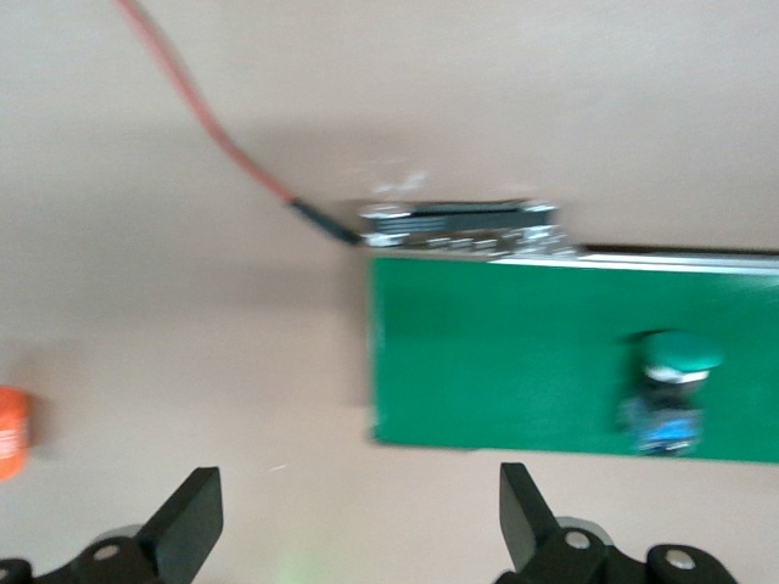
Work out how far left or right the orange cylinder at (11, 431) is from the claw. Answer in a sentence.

I need to move sideways to line up with the orange cylinder at (11, 431), and the move is 33.7cm left.

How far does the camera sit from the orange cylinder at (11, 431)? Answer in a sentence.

From where the picture was taken, the orange cylinder at (11, 431) is about 42.5cm away.

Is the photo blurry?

Yes, it is blurry.

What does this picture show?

A blurry view past two black gripper fingers of a pale surface with a green panel that has a metal clip on its edge and a small green-topped object on it, plus a red cable and part of an orange object at the left.

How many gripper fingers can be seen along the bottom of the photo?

Two

